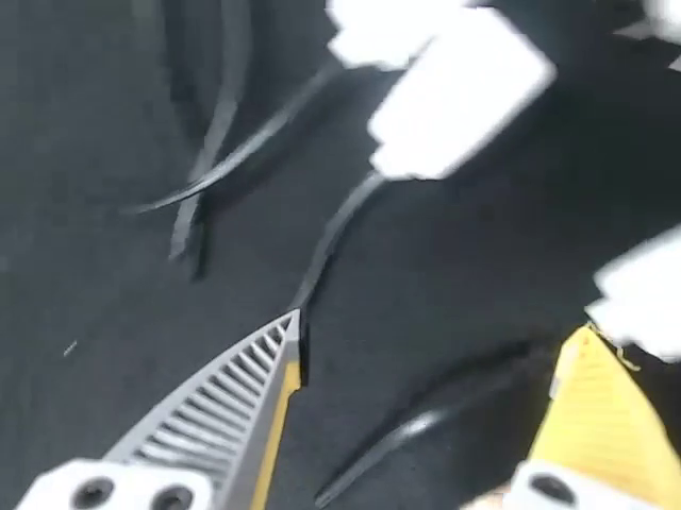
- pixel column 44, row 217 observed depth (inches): 8.8
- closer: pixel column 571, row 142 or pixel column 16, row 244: pixel column 571, row 142
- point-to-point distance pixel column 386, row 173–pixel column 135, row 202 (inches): 4.3
